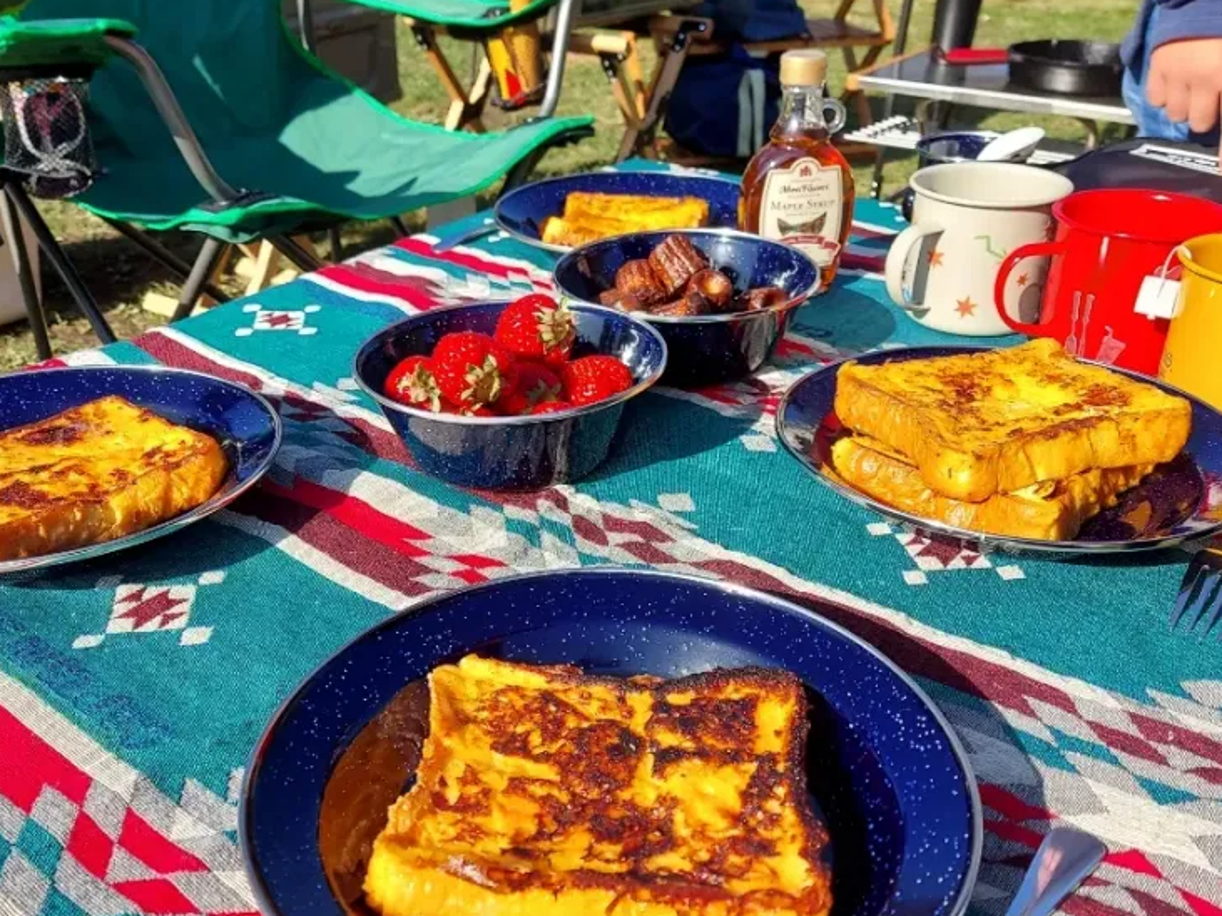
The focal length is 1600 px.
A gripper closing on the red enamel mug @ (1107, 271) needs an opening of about 86 mm.
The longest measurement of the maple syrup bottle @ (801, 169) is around 133 mm.
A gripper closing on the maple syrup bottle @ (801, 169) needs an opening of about 59 mm.
